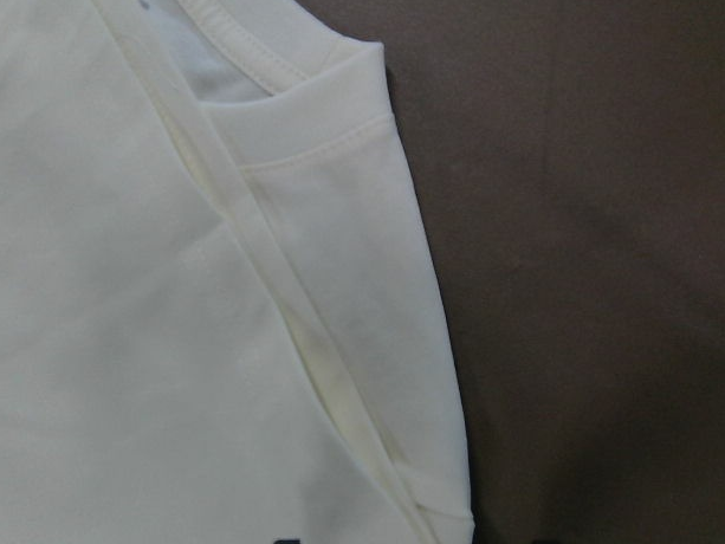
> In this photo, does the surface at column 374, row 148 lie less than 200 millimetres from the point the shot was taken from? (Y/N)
Y
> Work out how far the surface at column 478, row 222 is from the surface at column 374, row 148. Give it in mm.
about 38 millimetres
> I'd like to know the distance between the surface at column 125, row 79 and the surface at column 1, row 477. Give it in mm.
about 136 millimetres
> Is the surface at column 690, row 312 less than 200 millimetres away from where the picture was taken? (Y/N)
Y
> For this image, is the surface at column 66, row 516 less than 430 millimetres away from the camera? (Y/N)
Y
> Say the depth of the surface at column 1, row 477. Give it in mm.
about 179 millimetres
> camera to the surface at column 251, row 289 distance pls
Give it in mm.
about 167 millimetres
